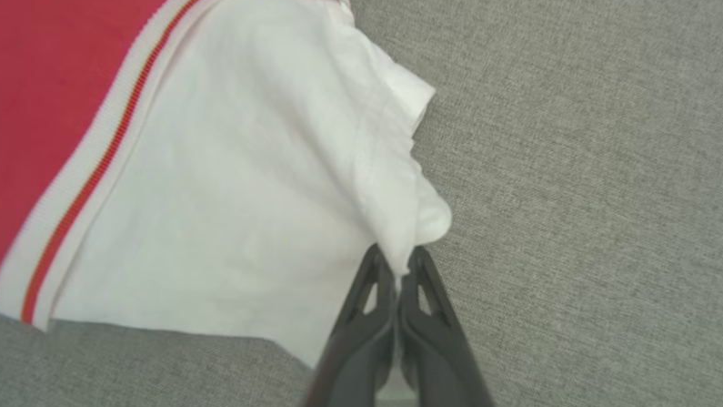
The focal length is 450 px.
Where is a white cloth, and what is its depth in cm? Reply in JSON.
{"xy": [273, 180], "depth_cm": 12.3}
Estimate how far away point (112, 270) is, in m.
0.130
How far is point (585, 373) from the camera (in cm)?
15.5
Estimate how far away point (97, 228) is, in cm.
13.0
